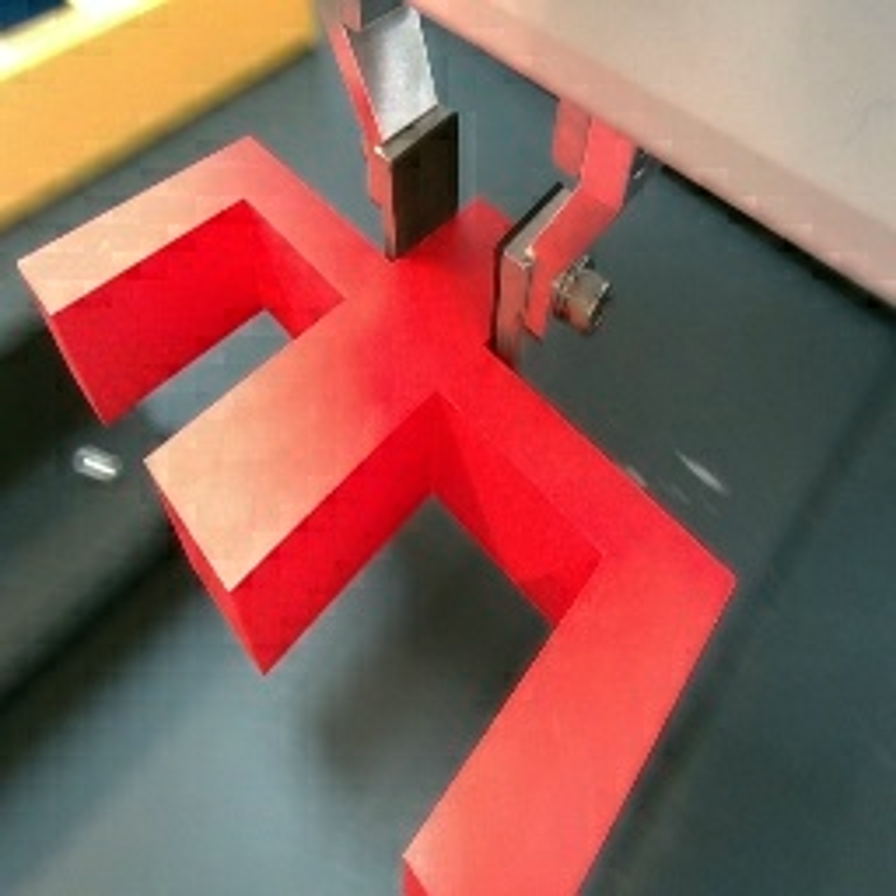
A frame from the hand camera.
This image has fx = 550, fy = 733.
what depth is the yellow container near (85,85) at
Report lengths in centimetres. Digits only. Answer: 28.3
